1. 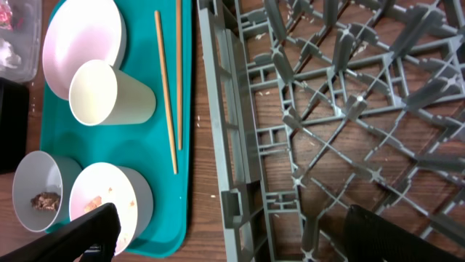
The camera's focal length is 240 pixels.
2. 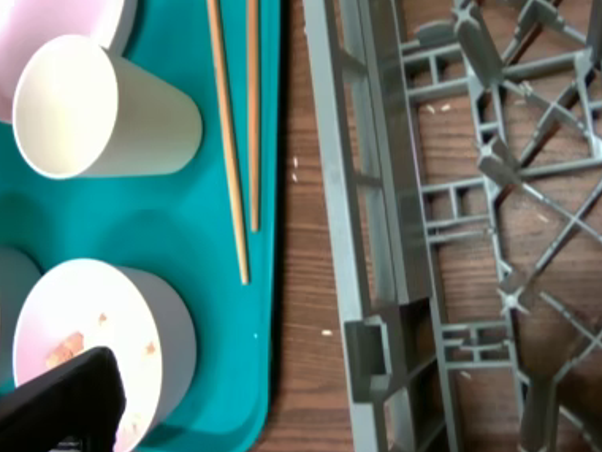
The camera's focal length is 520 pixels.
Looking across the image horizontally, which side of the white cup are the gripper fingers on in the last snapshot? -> right
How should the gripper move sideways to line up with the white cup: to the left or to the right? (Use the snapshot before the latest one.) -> left
